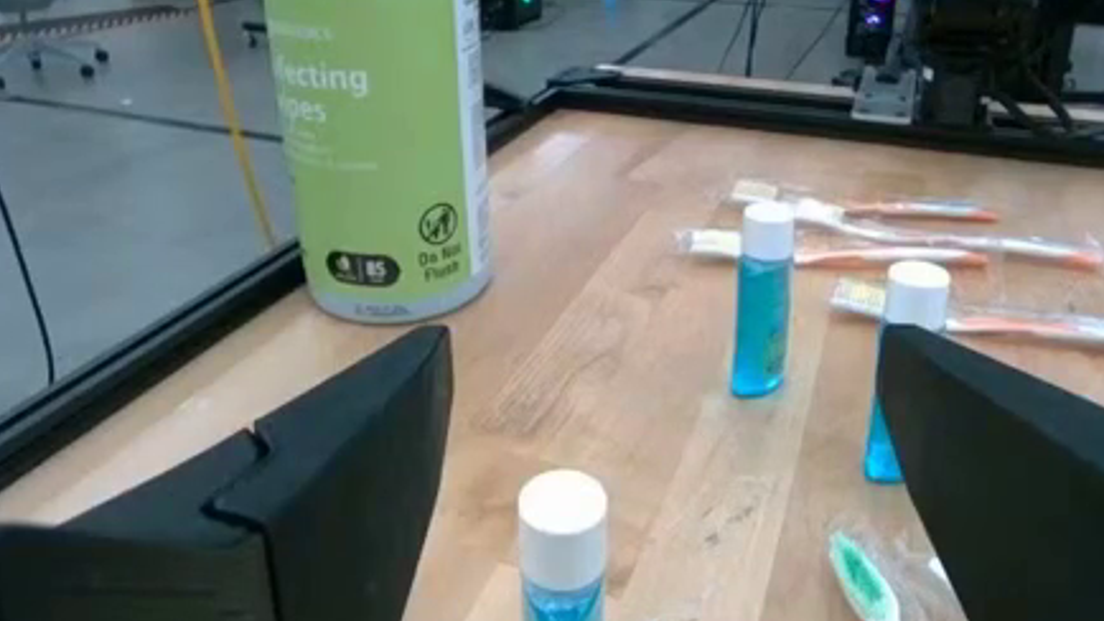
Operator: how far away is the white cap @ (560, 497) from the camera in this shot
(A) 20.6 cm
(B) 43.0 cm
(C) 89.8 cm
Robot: A
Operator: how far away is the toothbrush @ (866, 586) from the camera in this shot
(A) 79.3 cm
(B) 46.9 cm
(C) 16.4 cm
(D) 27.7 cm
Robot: D
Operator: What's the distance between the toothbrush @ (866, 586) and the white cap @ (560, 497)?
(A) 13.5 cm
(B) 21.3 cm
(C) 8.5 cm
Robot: A
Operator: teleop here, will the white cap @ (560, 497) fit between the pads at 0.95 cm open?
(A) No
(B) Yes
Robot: A
